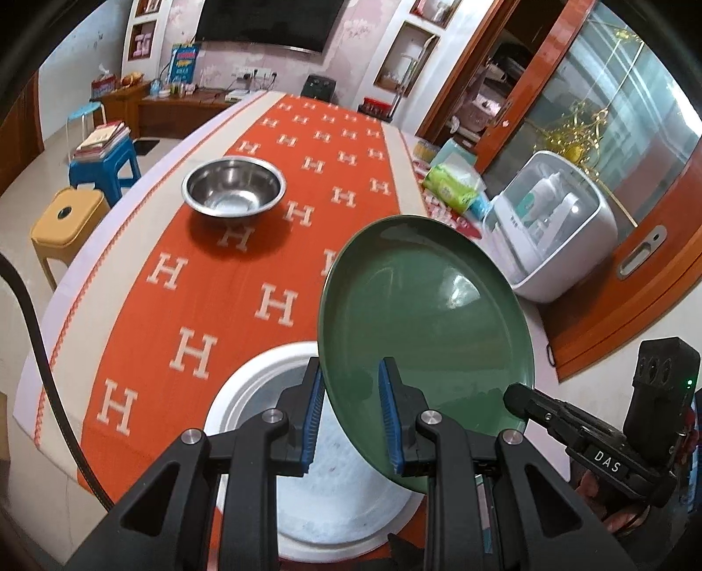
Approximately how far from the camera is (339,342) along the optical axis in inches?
4.97

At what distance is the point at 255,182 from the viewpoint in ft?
1.259

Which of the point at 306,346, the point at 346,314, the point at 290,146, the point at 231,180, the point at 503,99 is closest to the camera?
the point at 346,314

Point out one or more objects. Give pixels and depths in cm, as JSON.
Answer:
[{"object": "white plate", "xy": [263, 386], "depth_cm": 24.0}, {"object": "green plate", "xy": [420, 316], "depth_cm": 15.6}]

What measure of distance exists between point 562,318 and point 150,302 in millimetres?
737

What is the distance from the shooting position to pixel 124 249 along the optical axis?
10.48 inches

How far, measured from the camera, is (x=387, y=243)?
15.8 cm

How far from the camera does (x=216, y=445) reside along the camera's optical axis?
6.1 cm

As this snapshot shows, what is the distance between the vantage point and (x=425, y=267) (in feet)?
0.550

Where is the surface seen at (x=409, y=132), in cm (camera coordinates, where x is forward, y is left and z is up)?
(177.4, -45.9, 127.3)

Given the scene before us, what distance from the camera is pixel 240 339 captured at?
0.888 ft

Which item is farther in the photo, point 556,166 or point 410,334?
point 556,166

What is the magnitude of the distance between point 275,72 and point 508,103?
1.775 m

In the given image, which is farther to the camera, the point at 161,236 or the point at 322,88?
the point at 322,88

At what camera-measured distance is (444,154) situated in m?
0.646

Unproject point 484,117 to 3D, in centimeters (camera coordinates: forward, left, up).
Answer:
(135.7, -91.3, 121.9)

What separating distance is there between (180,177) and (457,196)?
60.0 centimetres

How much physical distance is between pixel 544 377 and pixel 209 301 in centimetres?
57.5
